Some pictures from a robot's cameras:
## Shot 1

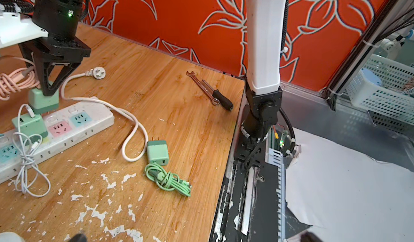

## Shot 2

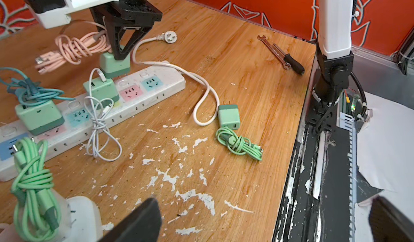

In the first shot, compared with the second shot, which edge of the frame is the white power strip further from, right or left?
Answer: right
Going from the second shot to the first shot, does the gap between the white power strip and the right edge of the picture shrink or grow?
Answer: grow
